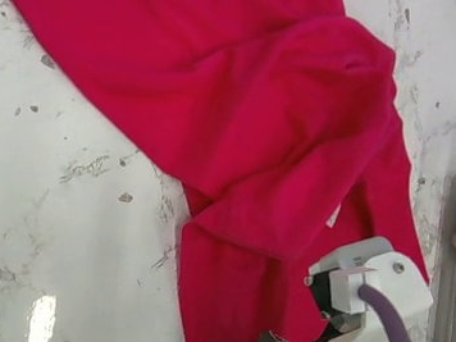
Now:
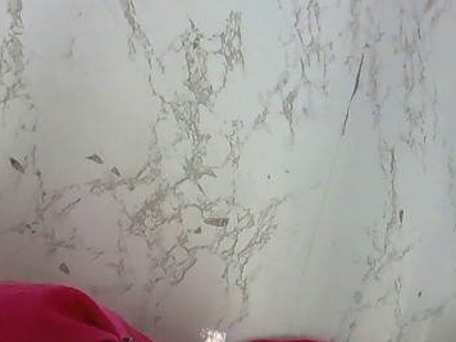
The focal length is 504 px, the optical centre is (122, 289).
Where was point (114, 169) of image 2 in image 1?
out of view
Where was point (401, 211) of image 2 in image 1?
[407, 10]
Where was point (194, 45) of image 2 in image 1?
out of view
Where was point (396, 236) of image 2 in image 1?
[405, 38]
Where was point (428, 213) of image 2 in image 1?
[434, 13]
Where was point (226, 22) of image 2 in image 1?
out of view
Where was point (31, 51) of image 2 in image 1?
out of view
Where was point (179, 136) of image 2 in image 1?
out of view
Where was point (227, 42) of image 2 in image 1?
out of view
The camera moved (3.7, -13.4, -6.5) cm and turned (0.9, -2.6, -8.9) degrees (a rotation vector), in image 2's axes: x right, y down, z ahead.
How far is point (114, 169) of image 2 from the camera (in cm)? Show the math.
Match in image 1: out of view, so can't triangulate
Estimated depth: about 41.1 cm
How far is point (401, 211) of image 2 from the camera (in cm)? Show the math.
Match in image 1: (407, 10)
Lens distortion: small
Corrected for the turn = (407, 10) rotated by (-0.9, 2.6, 8.9) degrees = (476, 62)
Shift in y = 62 - 211 = -149 px
Pixels from centre = 62 - 289 = -227 px
Depth = (focal length * move down - pixels from centre * move ahead) / shift = (504 * (-13.4) - (-227) * (-6.5)) / (-149) = (-6753.6 - 1475.5) / (-149) = -8229.1 / (-149) = 55.2 cm
